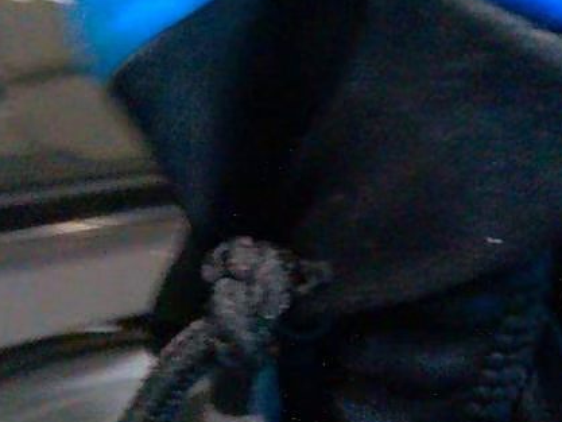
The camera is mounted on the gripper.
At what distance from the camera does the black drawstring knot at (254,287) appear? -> 0.068 meters.
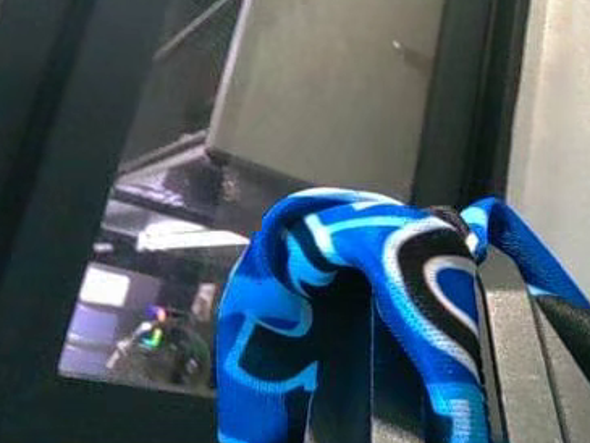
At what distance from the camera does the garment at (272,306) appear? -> 0.096 meters.
